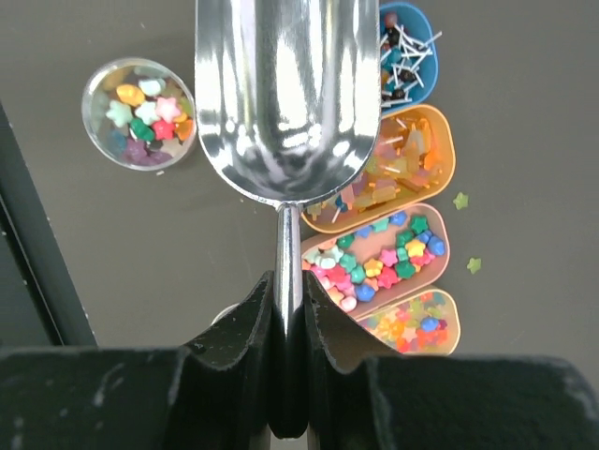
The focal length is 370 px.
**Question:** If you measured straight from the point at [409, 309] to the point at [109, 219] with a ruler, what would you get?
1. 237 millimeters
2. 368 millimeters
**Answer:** 2

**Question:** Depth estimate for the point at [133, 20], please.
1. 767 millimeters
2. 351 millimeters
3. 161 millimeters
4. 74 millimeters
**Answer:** 2

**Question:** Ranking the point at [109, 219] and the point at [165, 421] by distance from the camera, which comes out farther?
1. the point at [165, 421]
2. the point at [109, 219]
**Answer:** 2

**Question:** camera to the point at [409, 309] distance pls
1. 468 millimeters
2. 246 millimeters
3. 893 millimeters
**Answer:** 1

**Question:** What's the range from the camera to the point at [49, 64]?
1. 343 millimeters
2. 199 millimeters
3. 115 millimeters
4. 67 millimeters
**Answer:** 1

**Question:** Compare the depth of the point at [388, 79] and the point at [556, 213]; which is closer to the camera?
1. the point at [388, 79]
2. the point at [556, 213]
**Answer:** 1

